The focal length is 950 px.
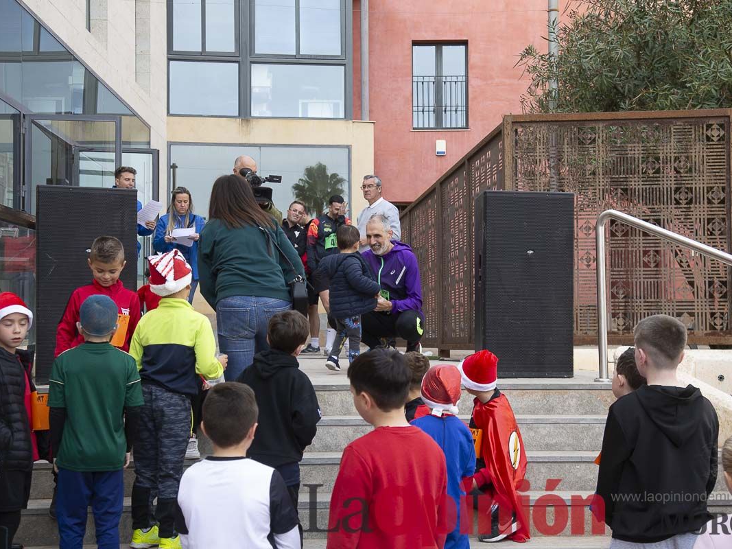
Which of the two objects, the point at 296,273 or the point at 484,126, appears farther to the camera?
the point at 484,126

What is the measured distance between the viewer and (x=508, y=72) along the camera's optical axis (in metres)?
23.7

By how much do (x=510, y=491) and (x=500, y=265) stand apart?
7.81 ft

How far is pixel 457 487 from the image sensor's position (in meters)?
4.26

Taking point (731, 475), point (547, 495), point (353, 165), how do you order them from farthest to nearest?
1. point (353, 165)
2. point (547, 495)
3. point (731, 475)

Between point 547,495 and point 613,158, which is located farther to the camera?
point 613,158

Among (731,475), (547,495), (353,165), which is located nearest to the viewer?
(731,475)

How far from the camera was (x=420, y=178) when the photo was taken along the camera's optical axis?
76.5ft

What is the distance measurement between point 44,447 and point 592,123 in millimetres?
6023

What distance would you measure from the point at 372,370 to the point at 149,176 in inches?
405

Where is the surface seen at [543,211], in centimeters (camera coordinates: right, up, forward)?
(136, 48, 727)

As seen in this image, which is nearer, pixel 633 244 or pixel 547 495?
pixel 547 495

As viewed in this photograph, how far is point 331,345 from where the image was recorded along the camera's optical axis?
8.61 m

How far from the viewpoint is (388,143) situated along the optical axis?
23.4 meters

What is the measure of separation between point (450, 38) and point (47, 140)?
1392cm

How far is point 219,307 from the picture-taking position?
5646 mm

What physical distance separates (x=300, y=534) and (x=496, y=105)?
69.3ft

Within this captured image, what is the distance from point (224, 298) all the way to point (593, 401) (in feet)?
8.91

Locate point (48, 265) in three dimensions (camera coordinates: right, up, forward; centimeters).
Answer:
(-230, 7, 692)

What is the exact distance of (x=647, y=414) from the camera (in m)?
3.65

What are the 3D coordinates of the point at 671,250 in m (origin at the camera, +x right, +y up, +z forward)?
(2.91, 0.23, 9.06)

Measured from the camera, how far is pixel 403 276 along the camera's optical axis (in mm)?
7568

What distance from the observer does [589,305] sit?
8.97m
